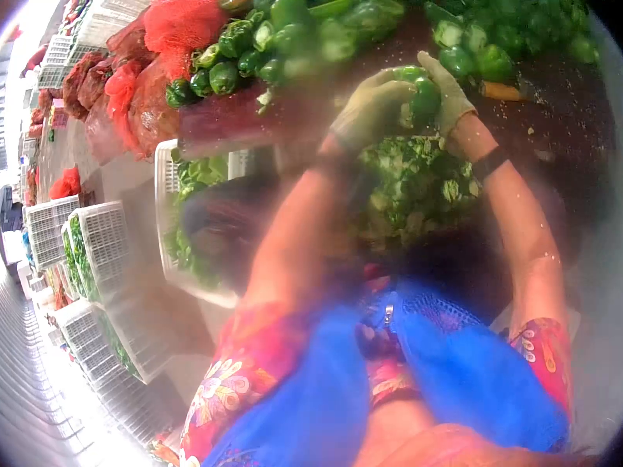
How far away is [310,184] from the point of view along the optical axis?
0.997ft

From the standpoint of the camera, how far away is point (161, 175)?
0.682 meters

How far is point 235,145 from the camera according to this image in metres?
0.477

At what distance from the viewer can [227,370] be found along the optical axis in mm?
177

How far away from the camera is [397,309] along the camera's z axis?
256 millimetres

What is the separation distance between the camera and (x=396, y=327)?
22.4 centimetres

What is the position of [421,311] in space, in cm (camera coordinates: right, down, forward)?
(13.1, 9.1, 25.1)

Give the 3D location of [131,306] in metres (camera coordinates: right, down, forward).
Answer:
(-0.936, 0.379, 0.948)

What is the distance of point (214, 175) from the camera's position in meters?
0.644

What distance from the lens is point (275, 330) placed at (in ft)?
0.718

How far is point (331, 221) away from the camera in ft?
0.913

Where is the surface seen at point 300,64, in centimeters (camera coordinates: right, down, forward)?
(-1.8, -32.4, 37.6)
